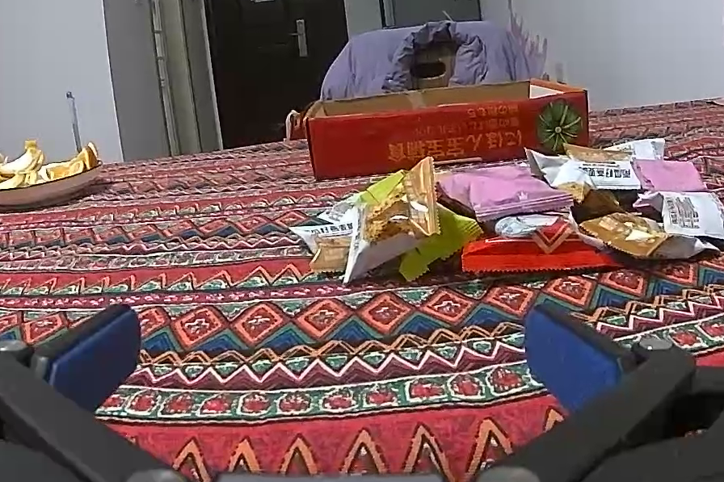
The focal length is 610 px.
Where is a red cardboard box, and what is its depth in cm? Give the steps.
Pixel: (453, 123)
Edges: (309, 141), (587, 111)
Span in the image = sqrt((587 - 309)^2 + (141 - 111)^2) = 280 px
Actual span ≈ 32.6 cm
Distance = focal length * actual span / span in the image = 610 * 32.6 / 280 = 71.0 cm
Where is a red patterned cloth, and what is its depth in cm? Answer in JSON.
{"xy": [269, 368], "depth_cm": 28.3}
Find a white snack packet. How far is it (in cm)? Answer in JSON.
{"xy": [696, 215], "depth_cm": 34.7}
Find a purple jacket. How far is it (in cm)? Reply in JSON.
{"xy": [372, 65], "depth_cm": 158.5}
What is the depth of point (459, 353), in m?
0.277
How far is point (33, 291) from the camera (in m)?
0.414
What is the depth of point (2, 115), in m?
2.968
